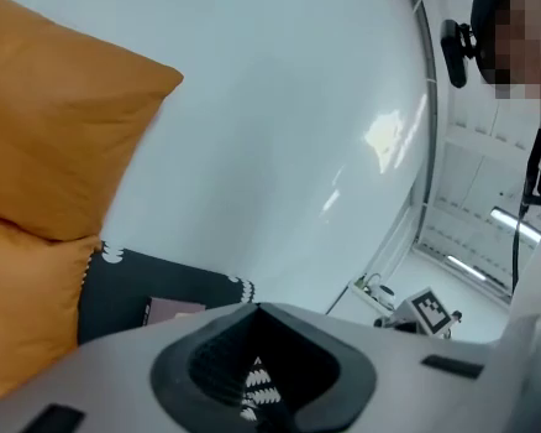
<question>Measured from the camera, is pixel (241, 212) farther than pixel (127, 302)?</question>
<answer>Yes</answer>
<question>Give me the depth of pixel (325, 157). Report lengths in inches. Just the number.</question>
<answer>24.7</answer>
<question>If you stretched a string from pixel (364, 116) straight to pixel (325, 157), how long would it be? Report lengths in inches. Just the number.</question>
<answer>11.5</answer>
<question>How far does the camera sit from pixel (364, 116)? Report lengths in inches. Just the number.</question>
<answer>26.8</answer>
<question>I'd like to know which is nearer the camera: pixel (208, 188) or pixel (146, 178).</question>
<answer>pixel (146, 178)</answer>
